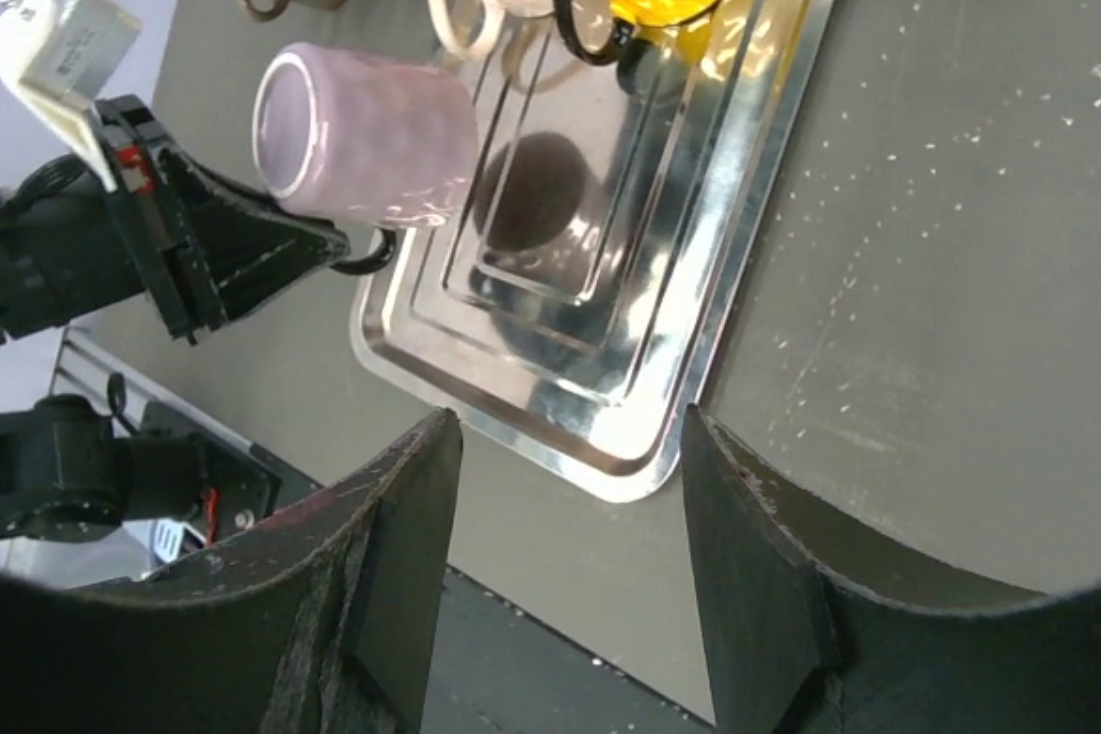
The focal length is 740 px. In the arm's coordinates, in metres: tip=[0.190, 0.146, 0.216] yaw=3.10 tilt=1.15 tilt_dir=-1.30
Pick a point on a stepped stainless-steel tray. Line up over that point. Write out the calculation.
Stepped stainless-steel tray: at (608, 360)
Where the gripper would land: (841, 446)
Gap right in the image ≈ -0.118 m
Gap up in the image ≈ 0.046 m
Image right, in the arm's axes = (cos(yaw), sin(yaw)) = (cos(3.10), sin(3.10)) = (-0.999, 0.042)
Image up, in the arm's axes = (-sin(yaw), cos(yaw)) = (-0.042, -0.999)
Move = gap right × image right + gap up × image up = -0.118 × (-0.999, 0.042) + 0.046 × (-0.042, -0.999) = (0.116, -0.051) m
Target = tip + move = (0.190, 0.146) + (0.116, -0.051) = (0.306, 0.095) m
Length of the move = √(0.116² + (-0.051)²) = 0.127 m
Lined up already (within 0.02 m)? 0.127 ≥ 0.02, so no
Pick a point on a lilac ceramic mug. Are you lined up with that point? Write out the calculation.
Lilac ceramic mug: at (358, 142)
Where the gripper would land: (841, 446)
Gap right in the image ≈ -0.180 m
Gap up in the image ≈ 0.138 m
Image right, in the arm's axes = (cos(yaw), sin(yaw)) = (cos(3.10), sin(3.10)) = (-0.999, 0.042)
Image up, in the arm's axes = (-sin(yaw), cos(yaw)) = (-0.042, -0.999)
Move = gap right × image right + gap up × image up = -0.180 × (-0.999, 0.042) + 0.138 × (-0.042, -0.999) = (0.174, -0.145) m
Target = tip + move = (0.190, 0.146) + (0.174, -0.145) = (0.364, 0.001) m
Length of the move = √(0.174² + (-0.145)²) = 0.226 m
Lined up (within 0.02 m)? 0.226 ≥ 0.02, so no
